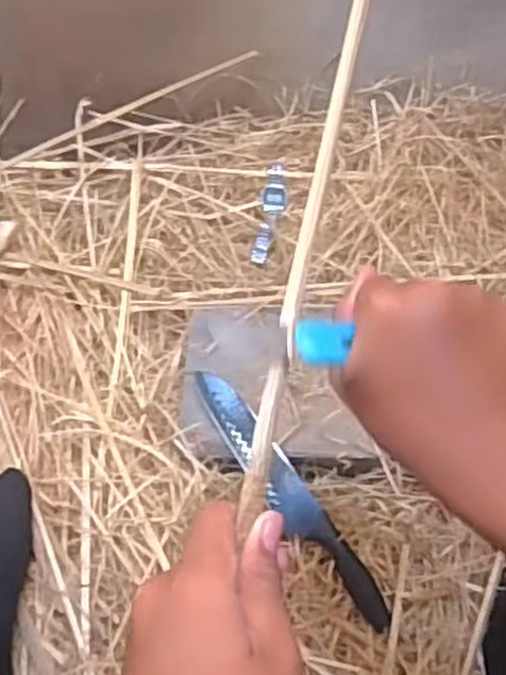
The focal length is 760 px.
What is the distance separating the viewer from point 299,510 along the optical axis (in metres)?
0.75

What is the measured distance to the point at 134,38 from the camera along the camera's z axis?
100.9 centimetres

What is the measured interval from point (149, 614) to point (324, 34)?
32.81 inches

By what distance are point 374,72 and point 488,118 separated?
6.54 inches

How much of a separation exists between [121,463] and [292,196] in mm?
397

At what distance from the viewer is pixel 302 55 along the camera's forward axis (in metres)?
0.99

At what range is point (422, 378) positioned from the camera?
355 mm

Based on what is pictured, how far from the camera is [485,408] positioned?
352mm

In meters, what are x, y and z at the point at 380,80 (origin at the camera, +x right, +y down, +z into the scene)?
(0.167, -0.339, 1.003)

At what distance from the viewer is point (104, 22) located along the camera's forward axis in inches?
39.03

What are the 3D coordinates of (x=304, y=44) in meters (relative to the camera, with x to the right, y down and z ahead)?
(0.067, -0.379, 0.982)

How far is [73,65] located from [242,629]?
0.91 meters

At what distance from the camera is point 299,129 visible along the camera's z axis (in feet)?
3.43

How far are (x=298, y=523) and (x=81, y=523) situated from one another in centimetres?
22.5

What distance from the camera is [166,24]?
99.7cm

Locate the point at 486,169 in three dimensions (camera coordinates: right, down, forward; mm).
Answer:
(305, -220, 998)

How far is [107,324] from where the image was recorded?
921 millimetres
